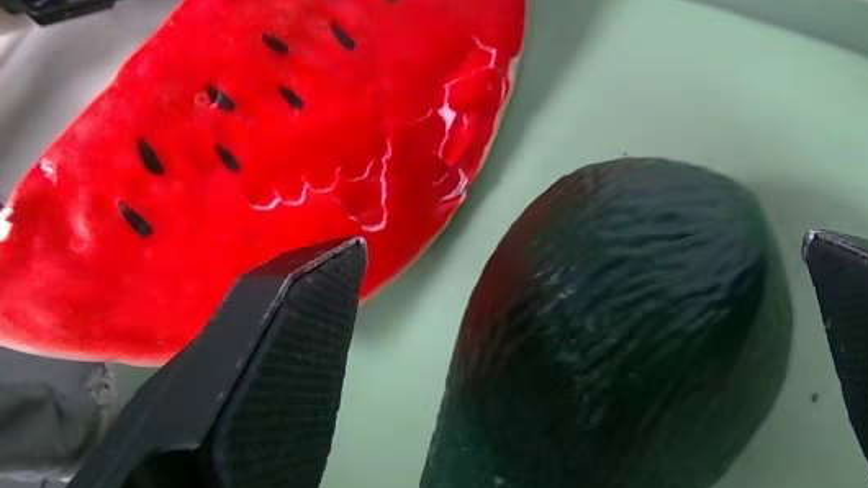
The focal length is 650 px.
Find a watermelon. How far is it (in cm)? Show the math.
Pixel: (315, 100)
Endpoints: (168, 18), (434, 236)
Size in the image = sqrt((434 - 168)^2 + (236 - 18)^2) = 344 px
Real size ≈ 8.0 cm
Distance = focal length * real size / size in the image = 650 * 8.0 / 344 = 15.1 cm
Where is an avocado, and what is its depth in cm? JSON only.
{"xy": [619, 359], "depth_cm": 9.7}
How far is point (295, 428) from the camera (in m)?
0.074
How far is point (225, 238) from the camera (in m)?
0.148
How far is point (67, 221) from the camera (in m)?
0.133
